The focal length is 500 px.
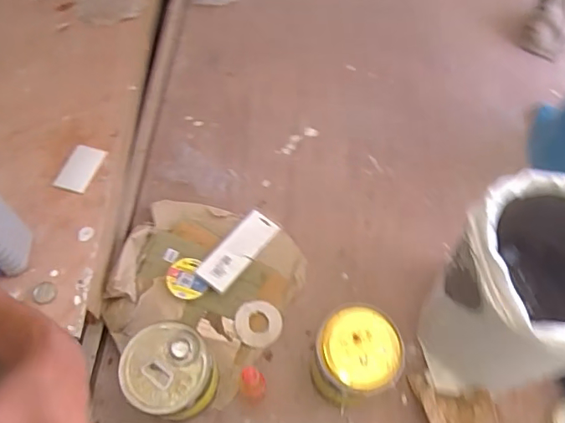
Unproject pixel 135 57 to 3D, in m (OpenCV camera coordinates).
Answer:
(-0.337, -0.354, 1.153)

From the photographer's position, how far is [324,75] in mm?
1375

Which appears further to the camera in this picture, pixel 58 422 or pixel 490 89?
pixel 490 89

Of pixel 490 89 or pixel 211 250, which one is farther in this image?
pixel 490 89

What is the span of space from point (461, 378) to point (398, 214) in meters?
0.412

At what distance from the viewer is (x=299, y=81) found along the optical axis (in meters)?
1.367

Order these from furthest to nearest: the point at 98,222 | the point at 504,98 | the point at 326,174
the point at 504,98, the point at 326,174, the point at 98,222

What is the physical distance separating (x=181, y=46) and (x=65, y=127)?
0.498 m

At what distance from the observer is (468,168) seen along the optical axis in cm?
130.3

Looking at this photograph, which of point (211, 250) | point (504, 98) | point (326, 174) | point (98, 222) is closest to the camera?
point (98, 222)

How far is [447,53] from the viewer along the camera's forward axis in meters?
1.476

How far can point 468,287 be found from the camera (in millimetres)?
839

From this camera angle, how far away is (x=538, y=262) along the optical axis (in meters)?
1.131

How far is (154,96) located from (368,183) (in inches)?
23.17

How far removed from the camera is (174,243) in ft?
3.715

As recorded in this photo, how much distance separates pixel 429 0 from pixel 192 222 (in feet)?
3.231

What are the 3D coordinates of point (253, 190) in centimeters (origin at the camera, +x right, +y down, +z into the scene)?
(-7.2, -5.2, 122.4)

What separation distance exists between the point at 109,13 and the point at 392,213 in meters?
0.820

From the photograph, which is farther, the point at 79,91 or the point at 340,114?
the point at 340,114

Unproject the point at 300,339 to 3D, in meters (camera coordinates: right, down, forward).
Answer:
(0.041, 0.284, 1.097)

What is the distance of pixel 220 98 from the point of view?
1334mm

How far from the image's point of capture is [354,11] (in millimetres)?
1437

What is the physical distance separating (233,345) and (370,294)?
0.336m
